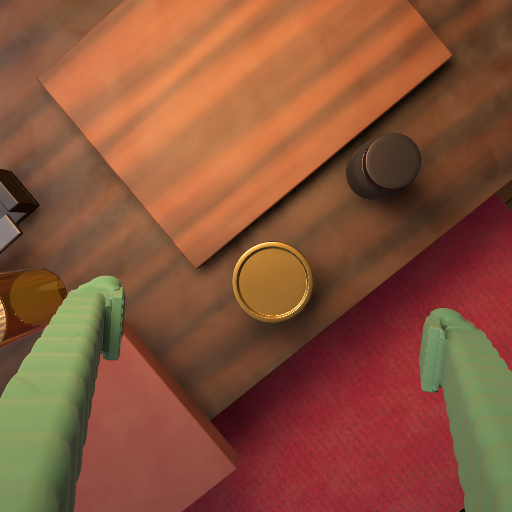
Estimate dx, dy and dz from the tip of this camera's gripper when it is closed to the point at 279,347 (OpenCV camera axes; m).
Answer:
(0.015, 0.054, 0.200)

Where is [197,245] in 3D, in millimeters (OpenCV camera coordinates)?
(-61, -11, 476)

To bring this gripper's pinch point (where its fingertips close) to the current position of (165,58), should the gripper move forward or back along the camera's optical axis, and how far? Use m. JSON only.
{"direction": "forward", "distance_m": 0.166}

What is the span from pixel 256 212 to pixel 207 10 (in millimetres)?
210

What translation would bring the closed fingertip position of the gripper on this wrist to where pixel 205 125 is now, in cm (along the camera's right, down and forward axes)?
(-6.2, -18.1, 16.9)

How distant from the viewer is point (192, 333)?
502 millimetres

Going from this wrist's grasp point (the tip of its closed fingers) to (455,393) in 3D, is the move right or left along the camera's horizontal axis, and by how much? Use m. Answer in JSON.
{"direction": "right", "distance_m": 0.073}

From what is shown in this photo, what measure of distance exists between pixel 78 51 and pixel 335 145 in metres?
0.282

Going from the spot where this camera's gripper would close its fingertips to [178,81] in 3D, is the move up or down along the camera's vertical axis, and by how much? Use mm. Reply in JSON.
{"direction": "up", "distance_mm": 226}

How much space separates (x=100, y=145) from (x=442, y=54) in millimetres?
360

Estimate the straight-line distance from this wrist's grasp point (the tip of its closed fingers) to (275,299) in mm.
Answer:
146

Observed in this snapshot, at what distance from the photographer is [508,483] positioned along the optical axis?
0.345 feet

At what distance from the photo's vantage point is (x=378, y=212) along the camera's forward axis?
486 mm

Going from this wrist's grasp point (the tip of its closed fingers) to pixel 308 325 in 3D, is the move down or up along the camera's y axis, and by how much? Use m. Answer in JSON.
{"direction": "down", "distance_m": 0.029}

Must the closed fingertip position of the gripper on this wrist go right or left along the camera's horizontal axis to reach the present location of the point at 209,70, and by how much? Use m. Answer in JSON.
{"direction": "left", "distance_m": 0.058}

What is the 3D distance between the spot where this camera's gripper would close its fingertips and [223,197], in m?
0.208

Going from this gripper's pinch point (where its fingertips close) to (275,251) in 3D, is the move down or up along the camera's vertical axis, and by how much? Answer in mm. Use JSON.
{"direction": "up", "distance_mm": 51}

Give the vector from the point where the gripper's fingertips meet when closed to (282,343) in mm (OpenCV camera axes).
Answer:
(19, 49, 200)

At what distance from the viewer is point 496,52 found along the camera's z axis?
0.470 m

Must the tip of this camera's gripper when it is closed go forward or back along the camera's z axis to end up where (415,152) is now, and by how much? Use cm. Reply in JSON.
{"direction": "forward", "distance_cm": 9.7}
